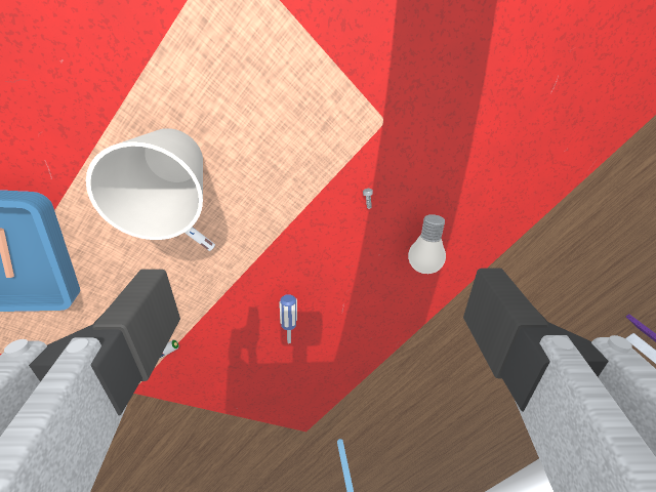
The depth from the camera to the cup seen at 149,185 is 0.313m.
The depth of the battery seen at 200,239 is 0.371m.
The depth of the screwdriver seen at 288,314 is 0.441m.
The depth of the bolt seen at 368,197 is 0.384m.
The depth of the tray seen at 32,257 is 0.353m.
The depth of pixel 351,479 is 2.358m.
